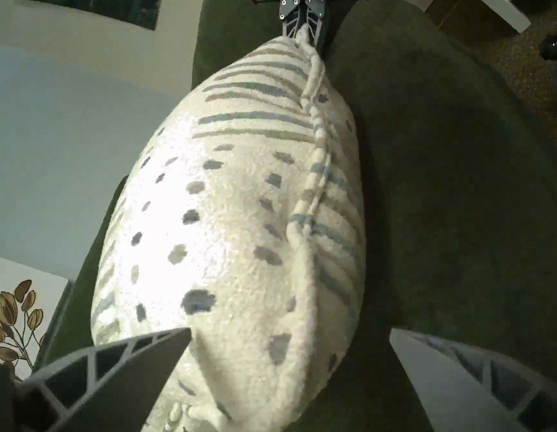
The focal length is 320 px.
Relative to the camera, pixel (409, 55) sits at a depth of 15.4 inches.
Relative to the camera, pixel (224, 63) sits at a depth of 25.1 inches.
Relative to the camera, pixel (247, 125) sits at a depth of 9.4 inches.
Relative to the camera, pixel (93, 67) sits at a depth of 65.6 inches.
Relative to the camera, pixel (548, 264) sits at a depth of 7.2 inches.
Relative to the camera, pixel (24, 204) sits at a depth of 43.0 inches.
